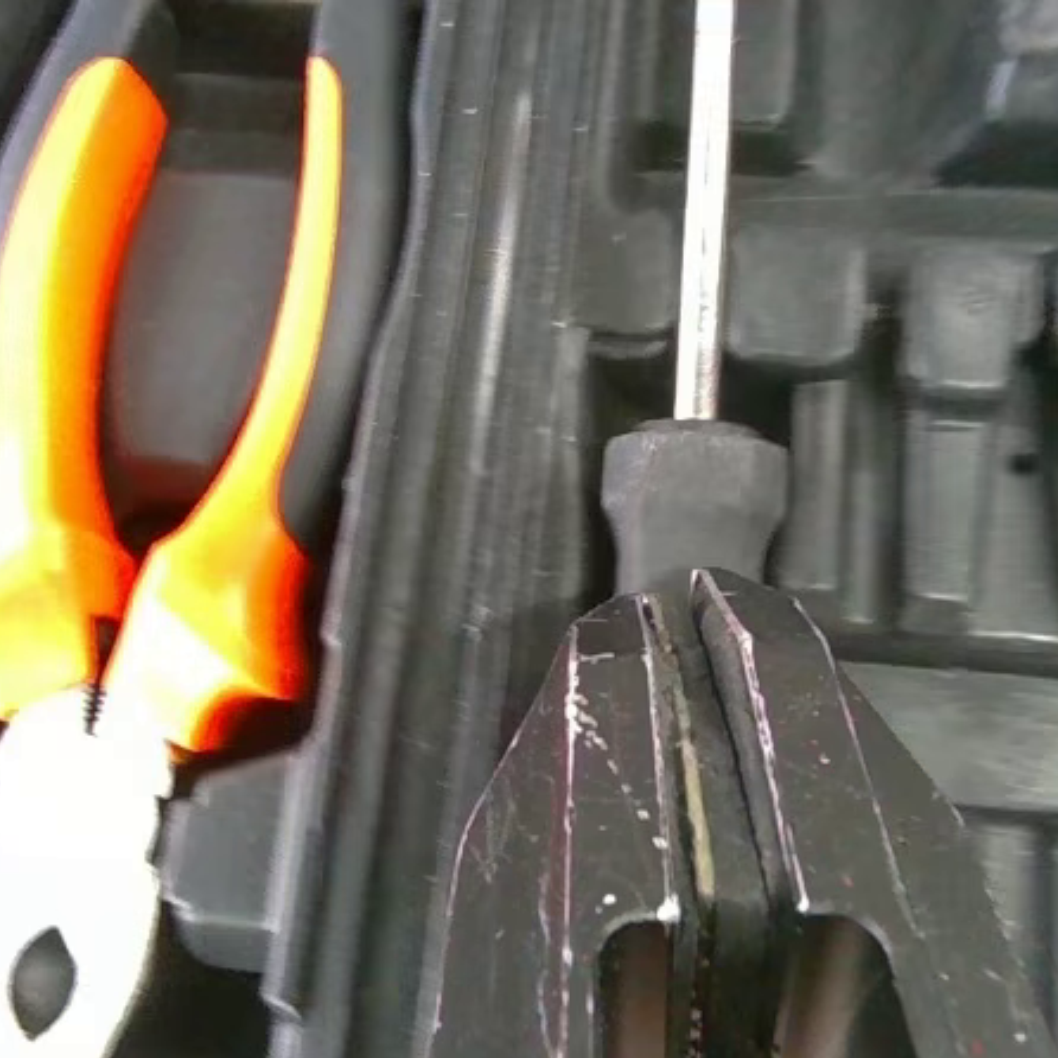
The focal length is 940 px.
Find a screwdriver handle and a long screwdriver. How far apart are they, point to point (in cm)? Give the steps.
Screwdriver handle: at (212, 639), depth ≈ 10.0 cm
Long screwdriver: at (696, 485), depth ≈ 12.0 cm
Difference across the image ≈ 5.8 cm
Depth difference = 12.0 - 10.0 = 2.0 cm
Total distance = √(difference across the image² + depth difference²) = √(5.8² + 2.0²) = 6.1 cm
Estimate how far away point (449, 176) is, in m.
0.112
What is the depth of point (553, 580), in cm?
10.3
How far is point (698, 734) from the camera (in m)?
0.093
